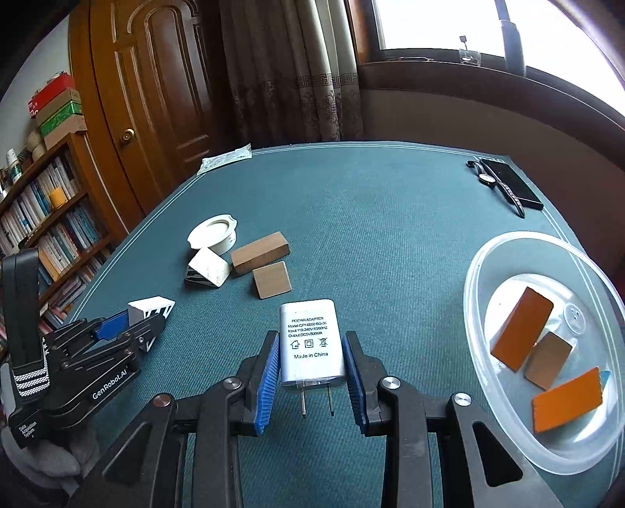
1. Who is nearer to the camera, pixel column 164, row 227 or pixel column 475, row 136?
pixel column 164, row 227
2. What distance separates pixel column 475, row 136 from pixel column 420, row 310, in inches?
26.3 inches
3. What is the range offset of pixel column 321, row 183 behind pixel column 420, row 310, in inches?
6.9 inches
4. what is distance of pixel column 254, row 403 to the camera
(in inches)
2.8 inches
